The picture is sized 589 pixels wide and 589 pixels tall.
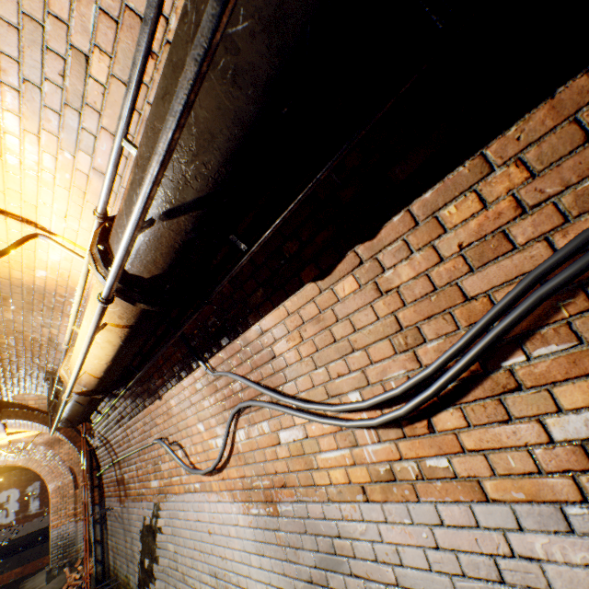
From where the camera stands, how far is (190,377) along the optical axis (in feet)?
9.70

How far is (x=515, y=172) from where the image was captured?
1021 mm

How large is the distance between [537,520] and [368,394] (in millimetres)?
750

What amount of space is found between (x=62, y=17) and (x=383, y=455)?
2.55 meters

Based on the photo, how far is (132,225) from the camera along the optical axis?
39.1 inches

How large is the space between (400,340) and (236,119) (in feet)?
3.73

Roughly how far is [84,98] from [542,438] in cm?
258

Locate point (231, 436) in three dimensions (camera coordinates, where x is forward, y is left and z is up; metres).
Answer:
(2.60, 0.56, -1.25)

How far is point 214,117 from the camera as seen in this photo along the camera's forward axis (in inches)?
32.4

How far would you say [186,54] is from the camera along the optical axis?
0.77 metres

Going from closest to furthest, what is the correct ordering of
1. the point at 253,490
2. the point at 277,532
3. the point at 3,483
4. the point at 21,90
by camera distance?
the point at 21,90
the point at 277,532
the point at 253,490
the point at 3,483

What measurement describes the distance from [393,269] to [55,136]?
2076 millimetres

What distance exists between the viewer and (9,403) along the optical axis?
646cm

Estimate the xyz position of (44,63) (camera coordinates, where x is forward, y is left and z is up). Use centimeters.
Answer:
(145, 123, 114)

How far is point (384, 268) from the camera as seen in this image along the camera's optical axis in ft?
4.62

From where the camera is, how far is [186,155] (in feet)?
3.02

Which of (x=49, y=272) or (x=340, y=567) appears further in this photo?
(x=49, y=272)

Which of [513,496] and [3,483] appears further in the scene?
[3,483]

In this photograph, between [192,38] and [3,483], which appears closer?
[192,38]

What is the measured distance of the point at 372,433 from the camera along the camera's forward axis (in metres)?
1.55

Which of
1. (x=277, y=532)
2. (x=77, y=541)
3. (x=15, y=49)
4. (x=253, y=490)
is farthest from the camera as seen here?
(x=77, y=541)

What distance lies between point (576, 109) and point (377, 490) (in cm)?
177

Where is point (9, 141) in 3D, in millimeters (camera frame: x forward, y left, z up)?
(1770, 1711, 921)
